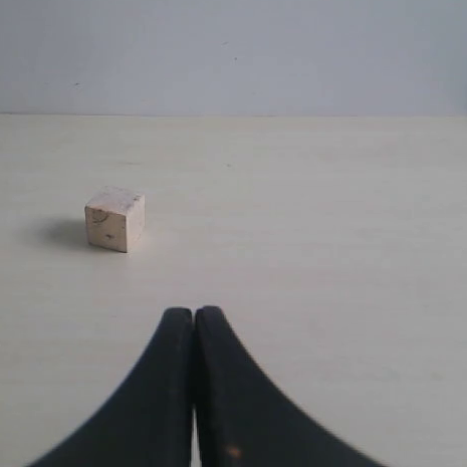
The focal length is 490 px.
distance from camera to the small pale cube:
41.9 cm
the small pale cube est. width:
5.2 cm
